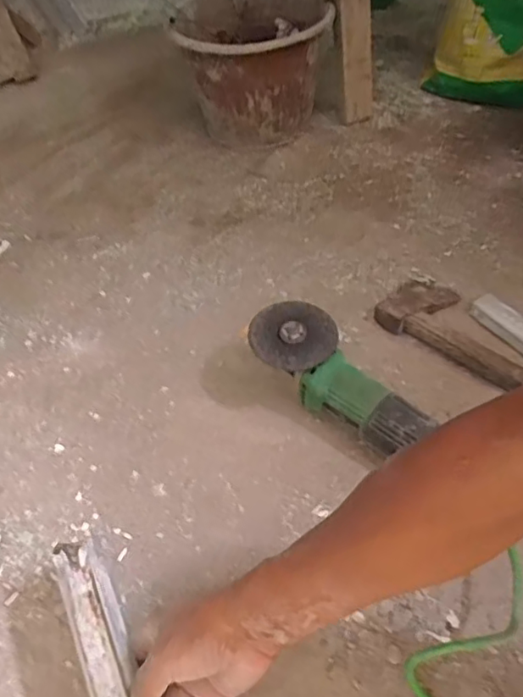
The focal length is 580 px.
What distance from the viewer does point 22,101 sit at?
1.185 m

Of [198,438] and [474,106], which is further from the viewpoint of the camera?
[474,106]

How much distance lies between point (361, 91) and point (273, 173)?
0.791 feet

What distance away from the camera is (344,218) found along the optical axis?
90.9cm

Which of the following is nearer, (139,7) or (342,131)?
(342,131)

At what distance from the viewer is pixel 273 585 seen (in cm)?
38.9

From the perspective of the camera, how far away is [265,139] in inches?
41.35

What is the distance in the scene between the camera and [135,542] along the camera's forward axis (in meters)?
0.577

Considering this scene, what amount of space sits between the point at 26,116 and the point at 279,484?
0.926 metres

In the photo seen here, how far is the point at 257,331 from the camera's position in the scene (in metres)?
0.643

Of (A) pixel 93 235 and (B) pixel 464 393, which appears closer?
(B) pixel 464 393

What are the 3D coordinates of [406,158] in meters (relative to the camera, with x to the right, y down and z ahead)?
(0.253, -0.330, 1.019)

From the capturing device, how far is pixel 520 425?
30.0 centimetres

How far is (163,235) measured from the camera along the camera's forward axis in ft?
2.996

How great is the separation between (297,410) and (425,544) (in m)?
0.344

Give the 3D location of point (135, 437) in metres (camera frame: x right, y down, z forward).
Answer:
(-0.143, 0.101, 0.666)

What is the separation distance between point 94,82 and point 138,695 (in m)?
1.134

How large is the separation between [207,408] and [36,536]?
0.733ft

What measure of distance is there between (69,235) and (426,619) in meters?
0.734

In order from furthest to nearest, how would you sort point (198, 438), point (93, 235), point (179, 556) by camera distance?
point (93, 235), point (198, 438), point (179, 556)

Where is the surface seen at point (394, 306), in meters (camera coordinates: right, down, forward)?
(0.172, -0.054, 0.749)

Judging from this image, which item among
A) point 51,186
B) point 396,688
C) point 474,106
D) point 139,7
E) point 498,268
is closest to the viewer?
point 396,688

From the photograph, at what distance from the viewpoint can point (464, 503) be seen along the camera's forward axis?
320 mm
